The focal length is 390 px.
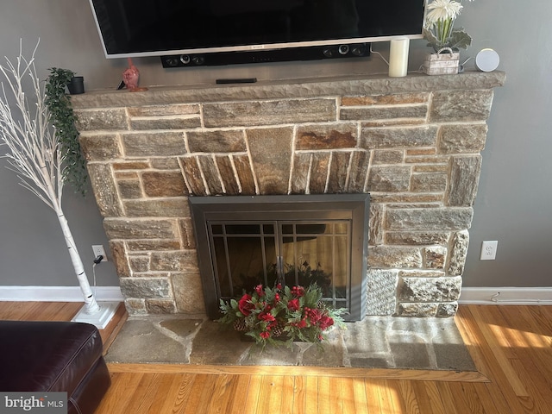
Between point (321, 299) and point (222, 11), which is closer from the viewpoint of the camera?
point (222, 11)

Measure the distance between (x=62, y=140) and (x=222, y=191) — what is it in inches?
32.5

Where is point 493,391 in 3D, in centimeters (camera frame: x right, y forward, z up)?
(98, 173, -82)

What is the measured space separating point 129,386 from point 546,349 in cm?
206

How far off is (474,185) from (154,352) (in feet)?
5.98

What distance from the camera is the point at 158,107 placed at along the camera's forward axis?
1.79 metres

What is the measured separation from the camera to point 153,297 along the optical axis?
2238 millimetres

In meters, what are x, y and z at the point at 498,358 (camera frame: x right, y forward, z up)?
(1.09, 1.89, -0.74)

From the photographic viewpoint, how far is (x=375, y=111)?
67.7 inches

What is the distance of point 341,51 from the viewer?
1758 mm

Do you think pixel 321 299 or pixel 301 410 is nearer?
pixel 301 410

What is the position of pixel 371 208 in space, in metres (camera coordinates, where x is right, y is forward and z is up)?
(0.47, 1.91, -0.01)

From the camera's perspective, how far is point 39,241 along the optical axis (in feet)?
7.80

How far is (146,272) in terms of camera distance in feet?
7.16

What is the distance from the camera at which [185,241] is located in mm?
2076

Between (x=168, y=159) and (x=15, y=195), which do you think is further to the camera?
(x=15, y=195)

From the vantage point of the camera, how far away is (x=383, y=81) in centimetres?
165

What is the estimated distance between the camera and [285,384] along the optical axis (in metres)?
1.83

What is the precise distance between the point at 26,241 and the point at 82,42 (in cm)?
128

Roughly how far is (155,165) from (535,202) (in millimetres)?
1944

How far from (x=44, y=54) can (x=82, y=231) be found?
989 millimetres
